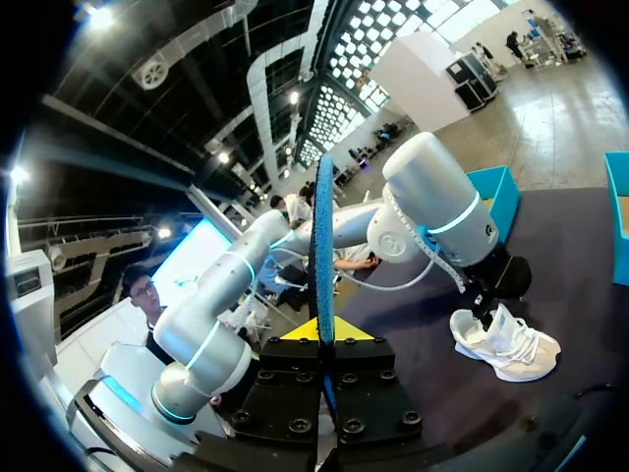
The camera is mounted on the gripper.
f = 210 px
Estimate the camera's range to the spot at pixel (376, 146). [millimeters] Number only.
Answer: 6796
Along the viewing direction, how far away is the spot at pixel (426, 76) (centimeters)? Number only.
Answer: 355.9
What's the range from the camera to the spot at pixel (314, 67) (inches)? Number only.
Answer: 202.8
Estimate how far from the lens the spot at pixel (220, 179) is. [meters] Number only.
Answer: 6.832
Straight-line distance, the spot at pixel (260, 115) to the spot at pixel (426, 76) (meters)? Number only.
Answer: 4.942
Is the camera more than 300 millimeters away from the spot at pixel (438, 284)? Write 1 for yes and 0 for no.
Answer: 1
